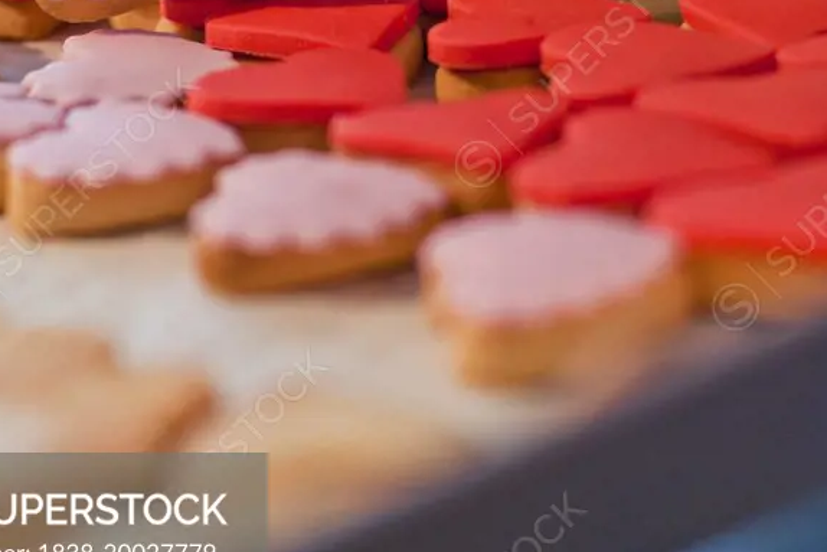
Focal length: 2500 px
The photo places the pink iced cookie at (549, 293) at a depth of 14 inches.
